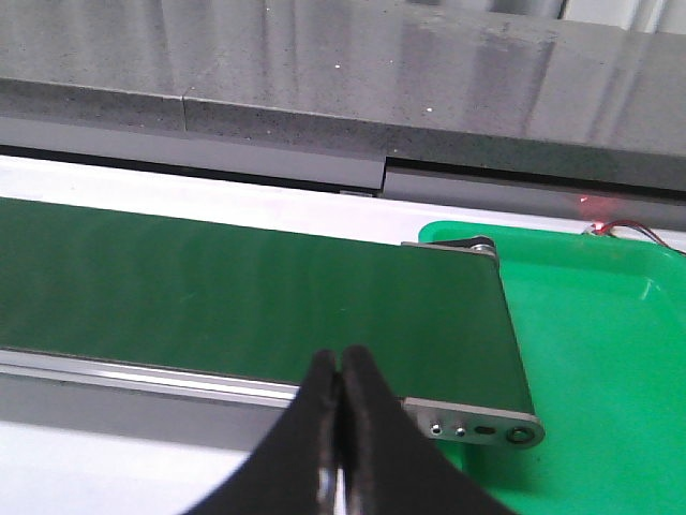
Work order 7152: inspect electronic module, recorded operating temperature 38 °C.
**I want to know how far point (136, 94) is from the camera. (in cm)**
56

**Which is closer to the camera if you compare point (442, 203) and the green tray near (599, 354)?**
green tray near (599, 354)

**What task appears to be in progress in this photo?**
The gripper appears to be positioned to handle the dark green, metal-edged device resting partly over a tray.

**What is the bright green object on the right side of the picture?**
A shallow plastic tray

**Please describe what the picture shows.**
A dark gripper extends toward a dark green panel-like device with a metallic edge, which rests on a white surface and partly over a bright green tray, with a grey speckled slab behind them.

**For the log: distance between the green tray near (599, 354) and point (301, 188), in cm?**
36

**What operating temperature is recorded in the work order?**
The recorded operating temperature is 38 °C.

